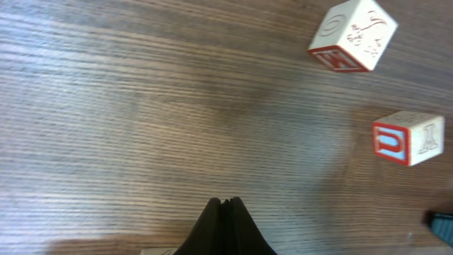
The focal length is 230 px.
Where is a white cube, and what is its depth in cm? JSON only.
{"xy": [357, 27], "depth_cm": 12.4}
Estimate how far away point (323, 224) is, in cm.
19.1
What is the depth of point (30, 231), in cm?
13.0
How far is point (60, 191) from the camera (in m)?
0.13
